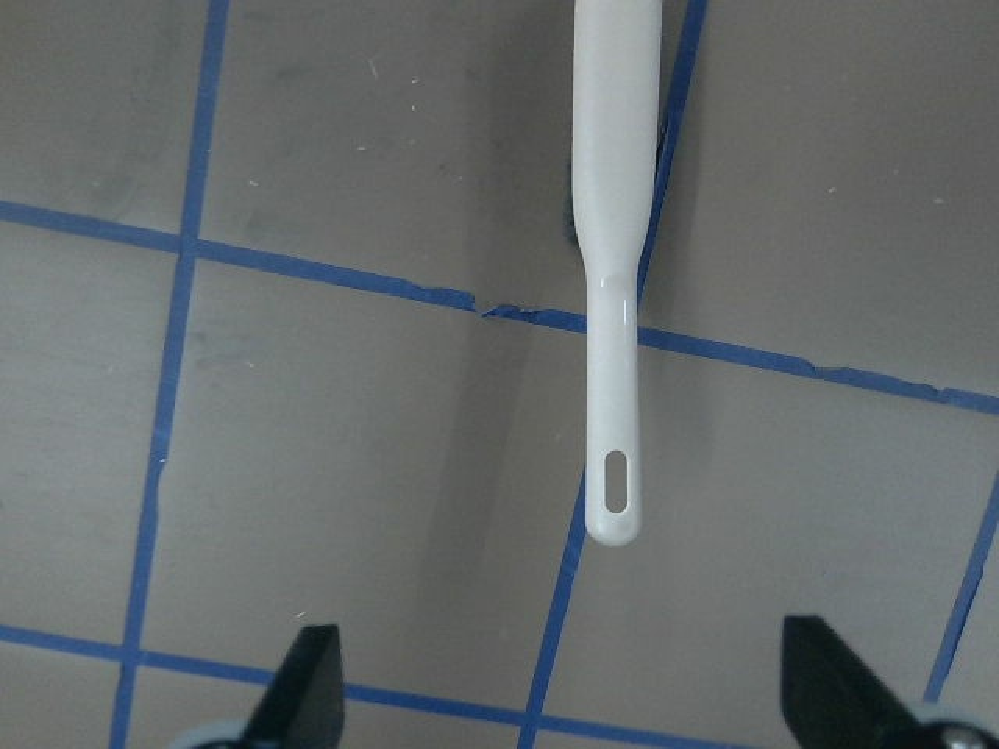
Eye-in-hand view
Could you tell me how far to the left or right the white brush handle at column 618, row 31 is from the fingers in centimetres? Round it. 4 cm to the right
Based on the wrist camera, what up or down move of the end effector aligns it with the white brush handle at column 618, row 31 in centimetres? Round it. 19 cm up
Determine if the end effector, advanced 10 cm along its pointing direction, would still be short of the white brush handle at column 618, row 31. yes
